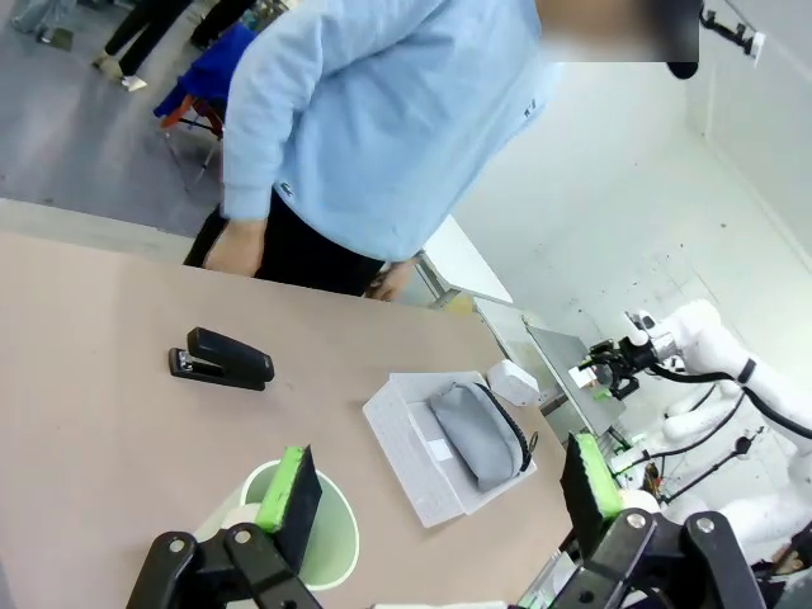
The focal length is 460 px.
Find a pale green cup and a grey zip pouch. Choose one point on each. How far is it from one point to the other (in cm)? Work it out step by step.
Pale green cup: pixel (333, 539), depth ≈ 28.8 cm
Grey zip pouch: pixel (472, 433), depth ≈ 74.0 cm
Difference across the image ≈ 16.6 cm
Depth difference = 74.0 - 28.8 = 45.2 cm
Total distance = √(difference across the image² + depth difference²) = √(16.6² + 45.2²) = 48.2 cm
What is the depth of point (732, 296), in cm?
260.4
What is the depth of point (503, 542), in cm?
66.6
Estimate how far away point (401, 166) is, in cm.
67.2
